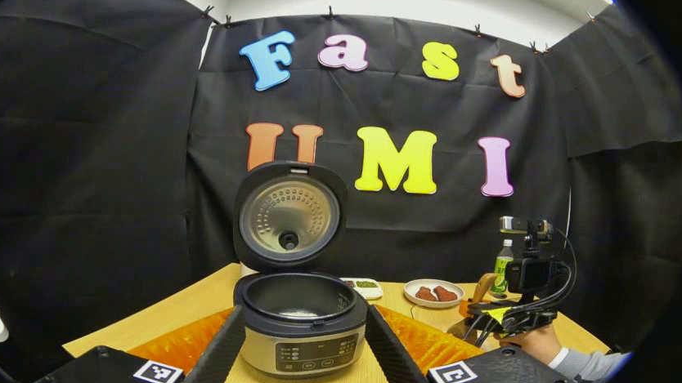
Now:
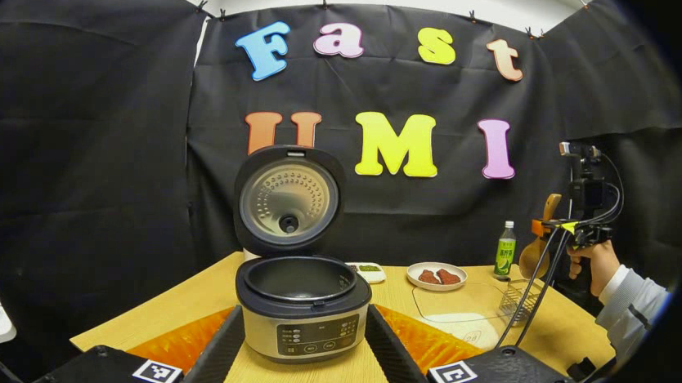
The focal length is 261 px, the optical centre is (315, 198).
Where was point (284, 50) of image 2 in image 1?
[289, 60]
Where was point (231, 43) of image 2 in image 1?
[235, 51]
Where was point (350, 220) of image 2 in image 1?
[349, 235]
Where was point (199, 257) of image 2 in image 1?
[195, 267]
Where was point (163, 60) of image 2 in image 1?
[166, 66]
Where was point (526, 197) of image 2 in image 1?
[524, 214]
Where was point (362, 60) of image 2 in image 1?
[366, 74]
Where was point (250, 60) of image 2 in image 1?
[254, 70]
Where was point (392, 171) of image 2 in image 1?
[392, 187]
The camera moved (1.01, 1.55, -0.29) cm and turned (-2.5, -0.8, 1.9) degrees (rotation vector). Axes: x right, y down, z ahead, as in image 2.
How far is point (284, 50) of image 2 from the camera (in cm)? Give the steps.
Same point in image 1: (289, 60)
Lens distortion: too large to triangulate
Depth: about 95.6 cm
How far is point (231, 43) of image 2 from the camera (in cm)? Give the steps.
Same point in image 1: (235, 51)
Lens distortion: too large to triangulate
Depth: about 96.5 cm
